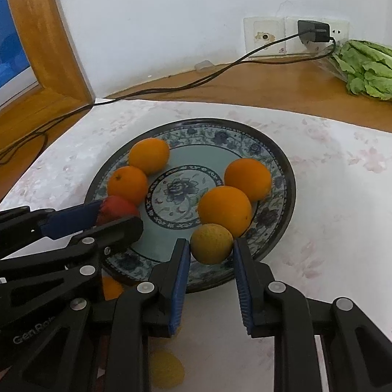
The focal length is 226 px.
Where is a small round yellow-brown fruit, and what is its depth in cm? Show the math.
Location: (211, 244)
Edge pixels: (211, 223), (211, 264)
Size in pixels = 264 - 223 = 41 px
Physical size: about 2.2 cm
Depth = focal length * physical size / size in pixels = 226 * 2.2 / 41 = 12.1 cm
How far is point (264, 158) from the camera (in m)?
0.190
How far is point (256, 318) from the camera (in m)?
0.065
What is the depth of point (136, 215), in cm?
15.3
